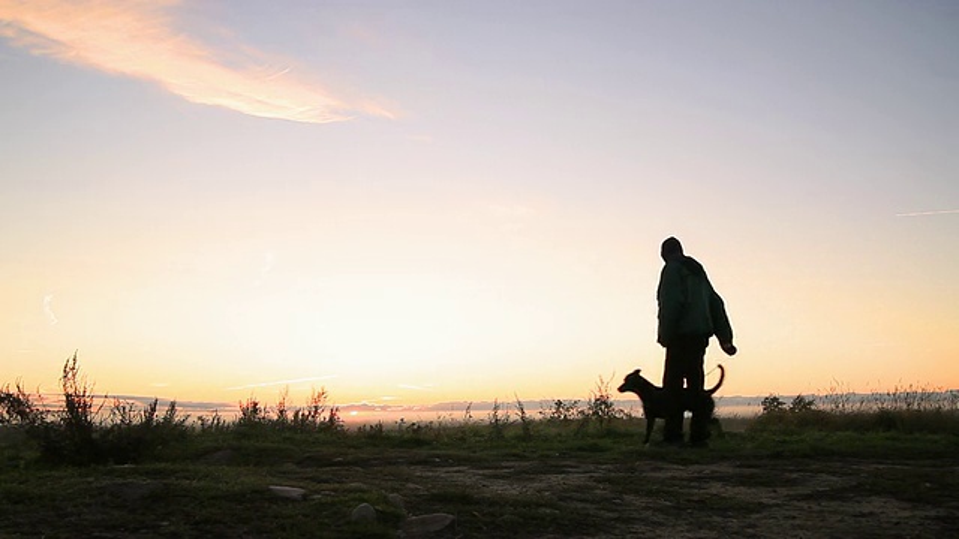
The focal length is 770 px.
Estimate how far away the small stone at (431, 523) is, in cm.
538.7
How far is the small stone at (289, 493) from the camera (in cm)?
598.8
